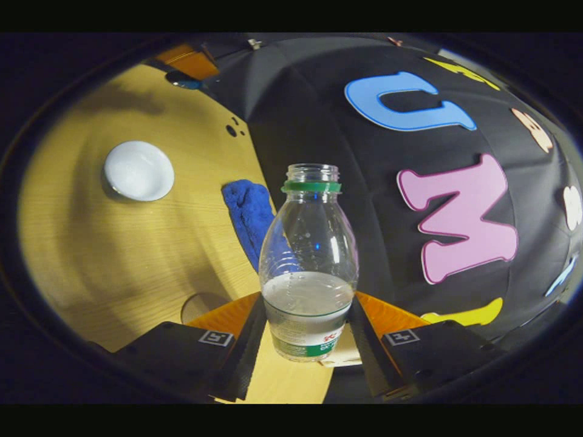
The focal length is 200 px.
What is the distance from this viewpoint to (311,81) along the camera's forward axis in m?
0.349

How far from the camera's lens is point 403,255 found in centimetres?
44.2

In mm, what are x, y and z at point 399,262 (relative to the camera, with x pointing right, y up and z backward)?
(288, -134, -448)

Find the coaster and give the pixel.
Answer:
[198, 306]

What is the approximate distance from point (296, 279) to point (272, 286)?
0.053 ft

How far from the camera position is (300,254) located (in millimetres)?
98

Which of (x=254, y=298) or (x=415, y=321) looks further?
(x=254, y=298)

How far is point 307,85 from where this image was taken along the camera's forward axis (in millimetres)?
360

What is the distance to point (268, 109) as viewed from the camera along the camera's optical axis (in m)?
0.427

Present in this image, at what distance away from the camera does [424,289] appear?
43.6cm

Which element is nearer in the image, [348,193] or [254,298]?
[254,298]

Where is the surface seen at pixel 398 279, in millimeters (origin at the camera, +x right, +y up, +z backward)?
(299, -195, -457)

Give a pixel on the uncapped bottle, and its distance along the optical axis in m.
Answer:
(309,267), 0.098 m

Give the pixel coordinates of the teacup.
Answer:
(138,170)

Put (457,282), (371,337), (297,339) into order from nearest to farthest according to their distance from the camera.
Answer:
(371,337)
(297,339)
(457,282)

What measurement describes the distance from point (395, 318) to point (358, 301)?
0.032m

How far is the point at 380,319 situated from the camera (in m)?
0.088

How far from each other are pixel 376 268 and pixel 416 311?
0.852 ft

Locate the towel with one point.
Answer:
(248, 218)

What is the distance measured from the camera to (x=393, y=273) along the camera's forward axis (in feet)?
1.495

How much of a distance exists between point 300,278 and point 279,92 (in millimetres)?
492
